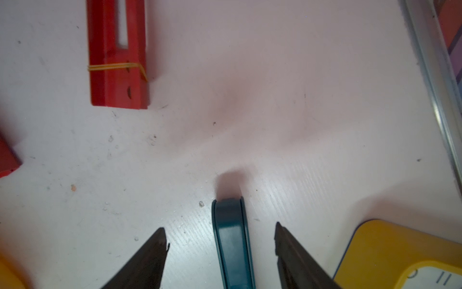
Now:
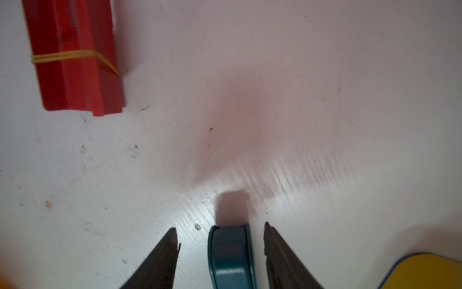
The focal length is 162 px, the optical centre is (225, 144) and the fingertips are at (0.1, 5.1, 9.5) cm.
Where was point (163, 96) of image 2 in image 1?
[179, 98]
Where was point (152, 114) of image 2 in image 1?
[170, 111]
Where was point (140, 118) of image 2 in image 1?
[160, 114]
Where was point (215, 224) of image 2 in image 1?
[216, 199]
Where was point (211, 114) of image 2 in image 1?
[214, 112]
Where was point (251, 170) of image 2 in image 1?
[244, 155]
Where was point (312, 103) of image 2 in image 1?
[286, 105]
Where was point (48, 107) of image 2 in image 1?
[94, 103]
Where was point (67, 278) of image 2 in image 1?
[80, 259]
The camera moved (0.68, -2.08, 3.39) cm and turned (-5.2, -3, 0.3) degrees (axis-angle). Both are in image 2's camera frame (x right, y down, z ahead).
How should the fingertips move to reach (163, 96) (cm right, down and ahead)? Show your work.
Match in image 1: (179, 98)
Lens distortion: small
Without the rotation = (179, 98) rotated by (5.2, 3, -0.3) degrees = (187, 83)
Shift in x = 187 - 163 = 24 px
Pixels from centre = 187 - 225 = -38 px
Depth = (focal length × move right - pixels from centre × move ahead) / shift = (162 × 0.68 - (-38) × 3.39) / 24 = (110.16 - (-128.82)) / 24 = 238.98 / 24 = 10.0 cm
Right of the camera ≈ -3.8 cm
Down from the camera ≈ -2.7 cm
From the fingertips = (right, down, depth) - fingertips = (-3.8, -2.7, 10.0) - (0.1, 5.1, 9.5) = (-3.9, -7.8, 0.5) cm
Between the fingers? no
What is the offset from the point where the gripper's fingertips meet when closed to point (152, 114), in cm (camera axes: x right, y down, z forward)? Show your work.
Match in image 1: (170, 111)
Lens distortion: small
Without the rotation = (170, 111) rotated by (5.2, 3, -0.3) degrees = (178, 96)
Shift in x = 178 - 152 = 26 px
Pixels from centre = 178 - 225 = -47 px
Depth = (focal length × move right - pixels from centre × move ahead) / shift = (162 × 0.68 - (-47) × 3.39) / 26 = (110.16 - (-159.33)) / 26 = 269.49 / 26 = 10.4 cm
Right of the camera ≈ -4.6 cm
Down from the camera ≈ -1.7 cm
From the fingertips = (right, down, depth) - fingertips = (-4.6, -1.7, 10.4) - (0.1, 5.1, 9.5) = (-4.7, -6.8, 0.9) cm
Between the fingers? no
